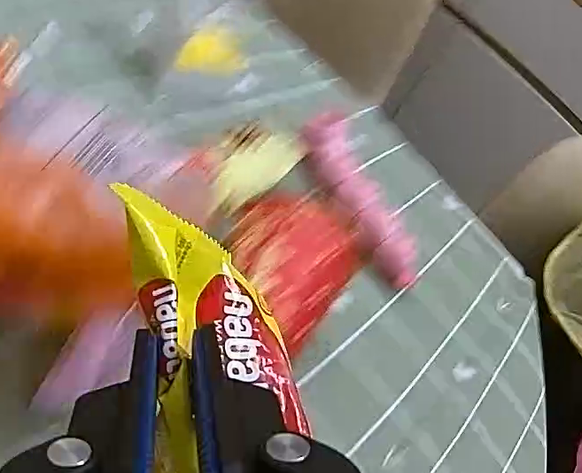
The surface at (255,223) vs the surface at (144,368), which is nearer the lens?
The surface at (144,368)
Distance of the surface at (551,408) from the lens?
0.494 m
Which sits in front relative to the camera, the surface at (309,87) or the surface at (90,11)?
The surface at (90,11)
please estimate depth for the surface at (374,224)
0.383 m
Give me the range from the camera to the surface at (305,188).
0.397 m
